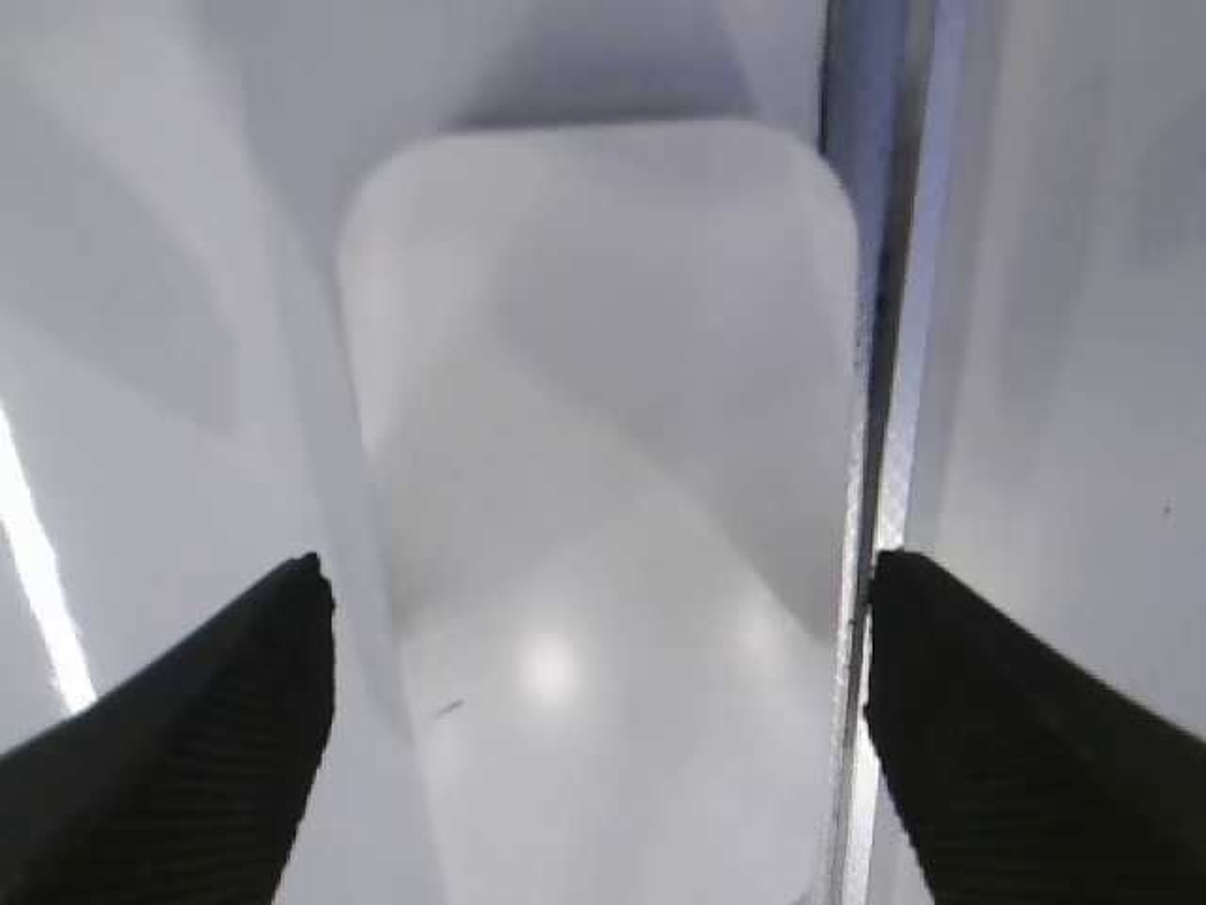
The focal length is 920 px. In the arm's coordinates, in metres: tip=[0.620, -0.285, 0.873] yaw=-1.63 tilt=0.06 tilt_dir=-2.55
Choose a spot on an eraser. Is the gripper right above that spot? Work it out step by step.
Eraser: pixel (603, 474)
Where the gripper would land: (593, 550)
Gap right in the image ≈ 0.001 m
Gap up in the image ≈ 0.012 m
Image right, in the arm's axes = (cos(yaw), sin(yaw)) = (cos(-1.63), sin(-1.63)) = (-0.059, -0.998)
Image up, in the arm's axes = (-sin(yaw), cos(yaw)) = (0.998, -0.059)
Move = gap right · image right + gap up · image up = 0.001 · (-0.059, -0.998) + 0.012 · (0.998, -0.059) = (0.012, -0.002) m
New position = tip + move = (0.620, -0.285) + (0.012, -0.002) = (0.632, -0.287) m
Length of the move = √(0.012² + (-0.002)²) = 0.012 m
Lined up (within 0.02 m)? 0.012 < 0.02, so yes
